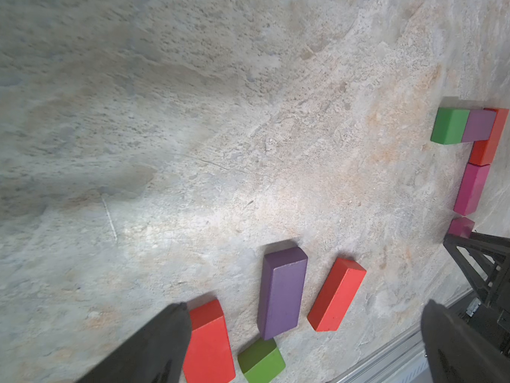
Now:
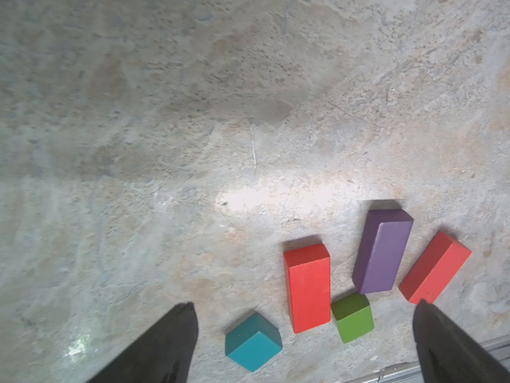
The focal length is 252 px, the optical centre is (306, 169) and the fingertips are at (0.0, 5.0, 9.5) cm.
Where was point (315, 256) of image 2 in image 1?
[207, 318]
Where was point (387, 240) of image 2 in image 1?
[284, 282]
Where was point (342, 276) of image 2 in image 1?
[245, 324]
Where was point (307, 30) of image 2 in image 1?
[161, 90]
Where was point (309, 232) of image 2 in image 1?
[199, 292]
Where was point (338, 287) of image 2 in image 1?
[243, 336]
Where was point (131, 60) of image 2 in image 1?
out of view
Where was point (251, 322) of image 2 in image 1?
out of view
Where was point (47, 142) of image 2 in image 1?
out of view
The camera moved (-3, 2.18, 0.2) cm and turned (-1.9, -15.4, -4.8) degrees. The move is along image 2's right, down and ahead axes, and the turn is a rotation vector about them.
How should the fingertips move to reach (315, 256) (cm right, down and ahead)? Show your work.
Match in image 1: (207, 318)
Lens distortion: small
With the camera's turn undone = (207, 318) rotated by (1.9, 15.4, 4.8) degrees = (270, 292)
Parallax in x = 270 − 315 = -45 px
Pixels from centre = 270 − 306 = -36 px
Depth = (focal length × move right − pixels from centre × move ahead) / parallax = (252 × (-3) − (-36) × 0.2) / (-45) = (-756 − (-7.2)) / (-45) = -748.8 / (-45) = 16.6 cm
Right of the camera ≈ 0.6 cm
Down from the camera ≈ 5.4 cm
From the fingertips = (right, down, depth) − fingertips = (0.6, 5.4, 16.6) − (0.0, 5.0, 9.5) = (0.6, 0.4, 7.1) cm
Would closing now pinch that exact spot? no
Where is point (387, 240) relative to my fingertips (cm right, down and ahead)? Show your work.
Match in image 1: (284, 282)
Lens distortion: small
With the camera's turn undone = (284, 282) rotated by (1.9, 15.4, 4.8) degrees = (343, 274)
Parallax in x = 343 − 387 = -44 px
Pixels from centre = 343 − 306 = 37 px
Depth = (focal length × move right − pixels from centre × move ahead) / parallax = (252 × (-3) − 37 × 0.2) / (-44) = (-756 − 7.4) / (-44) = -763.4 / (-44) = 17.3 cm
Right of the camera ≈ 5.6 cm
Down from the camera ≈ 4.6 cm
From the fingertips = (right, down, depth) − fingertips = (5.6, 4.6, 17.3) − (0.0, 5.0, 9.5) = (5.6, -0.4, 7.8) cm
Would closing now pinch that exact spot? no
